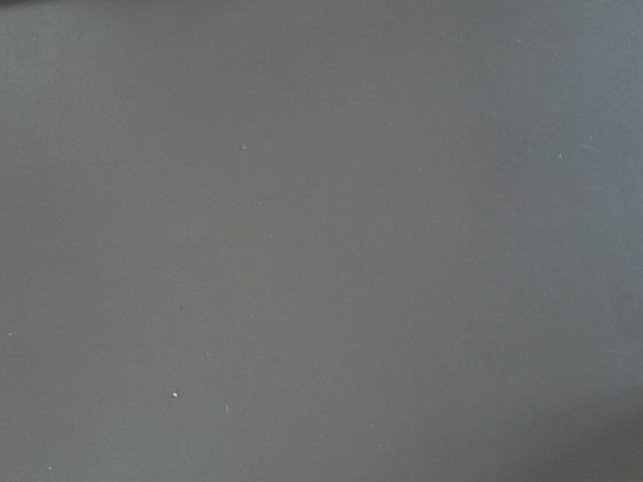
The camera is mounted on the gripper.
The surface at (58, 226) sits 37.5 cm from the camera.
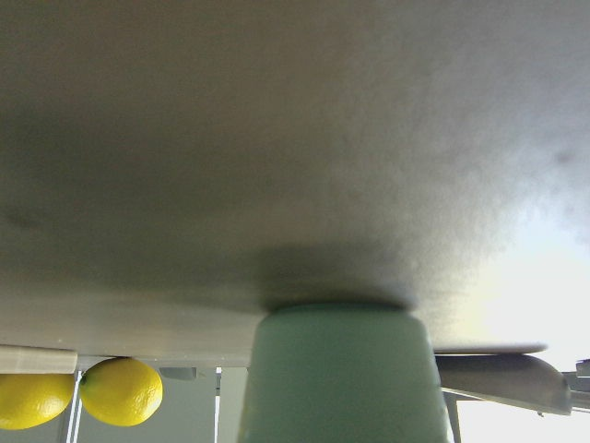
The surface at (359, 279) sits 9.5 cm from the camera.
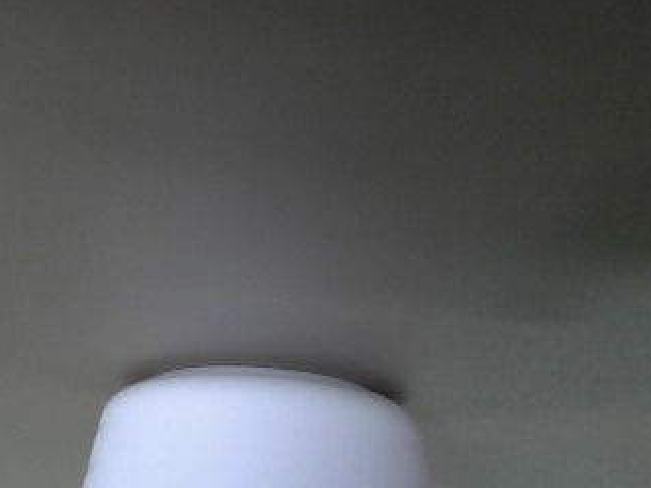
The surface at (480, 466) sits 24.5 cm from the camera.
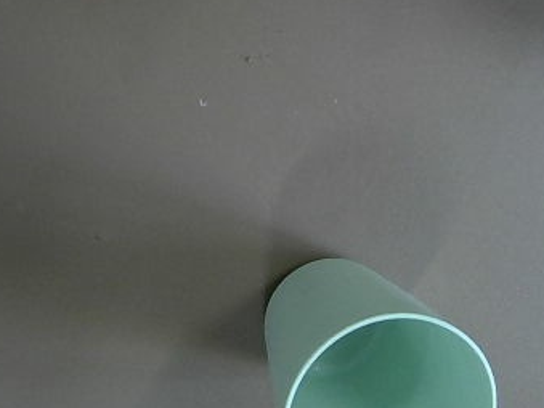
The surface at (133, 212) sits 30.4 cm from the camera.
